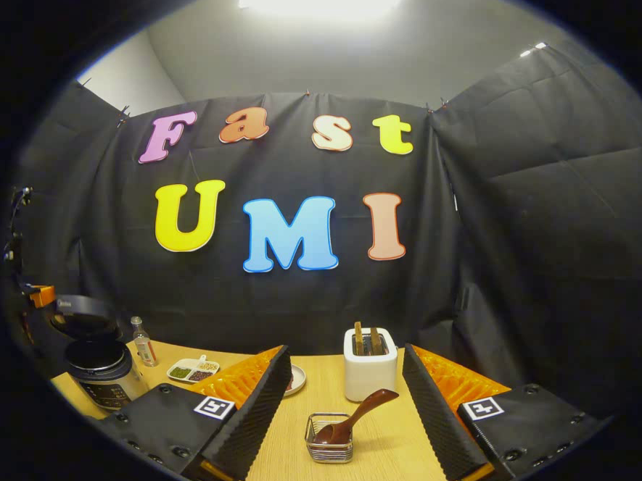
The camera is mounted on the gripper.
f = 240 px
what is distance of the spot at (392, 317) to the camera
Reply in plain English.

The spot at (392, 317) has a depth from the camera of 92.2 cm.

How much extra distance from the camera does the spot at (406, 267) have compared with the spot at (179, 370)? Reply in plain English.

Subtracting the depth of the spot at (179, 370) from that of the spot at (406, 267) gives 43.8 cm.

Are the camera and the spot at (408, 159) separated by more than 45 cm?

Yep.

